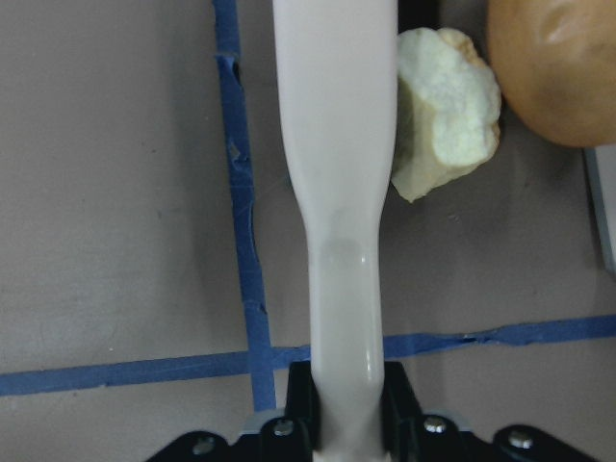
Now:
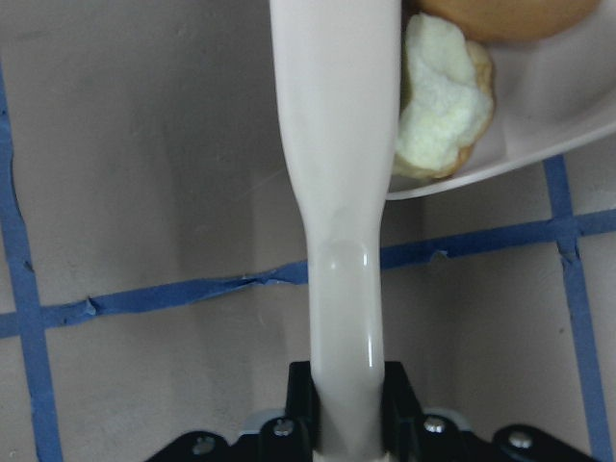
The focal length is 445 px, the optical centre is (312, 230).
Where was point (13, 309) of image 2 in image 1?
[243, 347]
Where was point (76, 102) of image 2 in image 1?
hidden
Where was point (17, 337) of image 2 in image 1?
[245, 373]
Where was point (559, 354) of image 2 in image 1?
out of view
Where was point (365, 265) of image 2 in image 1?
moved
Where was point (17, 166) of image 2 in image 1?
[255, 210]
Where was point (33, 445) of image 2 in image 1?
out of view
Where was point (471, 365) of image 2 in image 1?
out of view
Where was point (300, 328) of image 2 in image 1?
[513, 387]
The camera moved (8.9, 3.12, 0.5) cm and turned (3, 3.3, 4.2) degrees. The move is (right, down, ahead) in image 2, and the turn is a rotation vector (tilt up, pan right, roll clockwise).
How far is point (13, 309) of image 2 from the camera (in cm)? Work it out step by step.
Same point in image 1: (243, 347)
Lens distortion: small
Without the rotation = (243, 347) rotated by (-3, -3.3, -4.2) degrees = (225, 379)
Disparity in x = 225 − 13 = 212 px
Pixels from centre = 225 − 312 = -87 px
Depth = (focal length × move right − pixels from centre × move ahead) / disparity = (445 × 8.9 − (-87) × 0.5) / 212 = (3960.5 − (-43.5)) / 212 = 4004 / 212 = 18.9 cm
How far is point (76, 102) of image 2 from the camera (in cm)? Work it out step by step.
Same point in image 1: hidden, so can't triangulate
Depth by eye ≈ 19.0 cm
